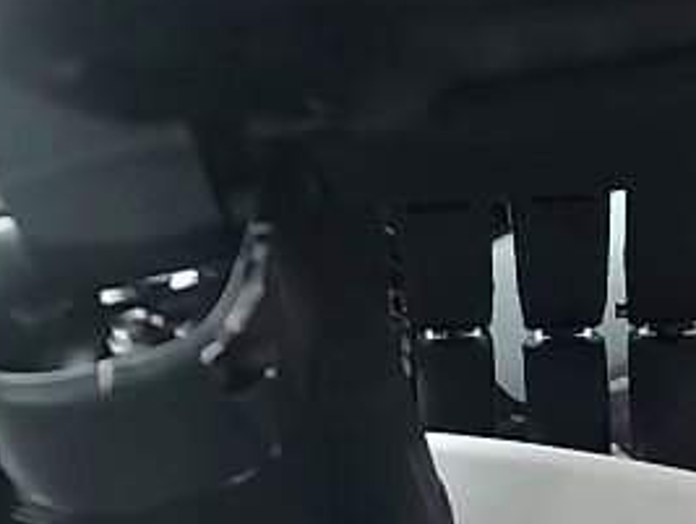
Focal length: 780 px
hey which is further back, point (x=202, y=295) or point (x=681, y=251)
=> point (x=681, y=251)
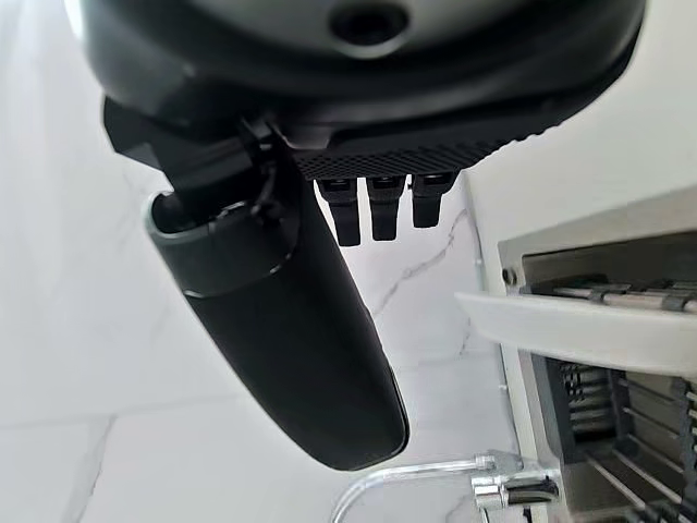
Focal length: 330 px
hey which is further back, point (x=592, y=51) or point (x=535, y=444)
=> point (x=535, y=444)
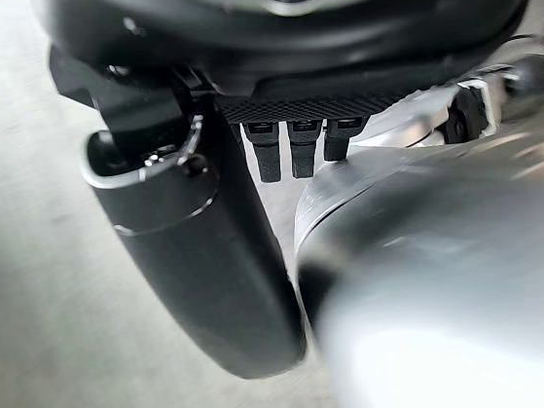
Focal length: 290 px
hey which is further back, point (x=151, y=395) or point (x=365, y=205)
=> point (x=151, y=395)
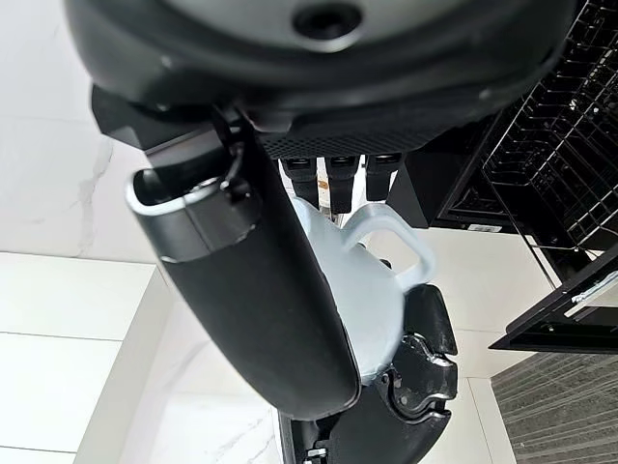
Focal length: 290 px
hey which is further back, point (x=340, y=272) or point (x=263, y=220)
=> point (x=340, y=272)
